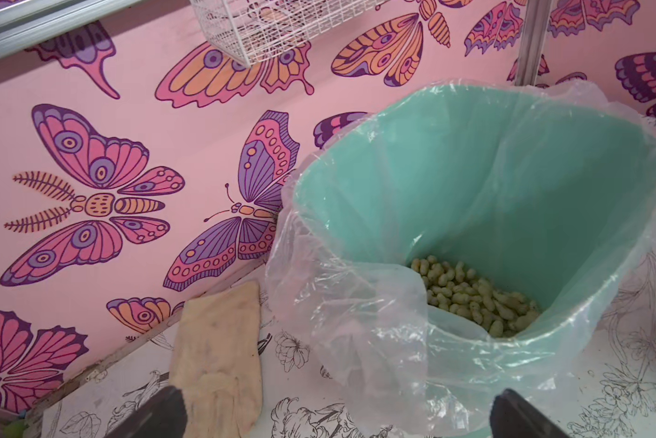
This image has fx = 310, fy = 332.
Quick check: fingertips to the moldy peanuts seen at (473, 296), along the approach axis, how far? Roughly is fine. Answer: 26 cm.
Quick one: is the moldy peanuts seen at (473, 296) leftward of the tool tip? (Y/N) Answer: N.
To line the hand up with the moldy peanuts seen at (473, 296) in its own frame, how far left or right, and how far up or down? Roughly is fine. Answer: Right 17 cm, down 17 cm.
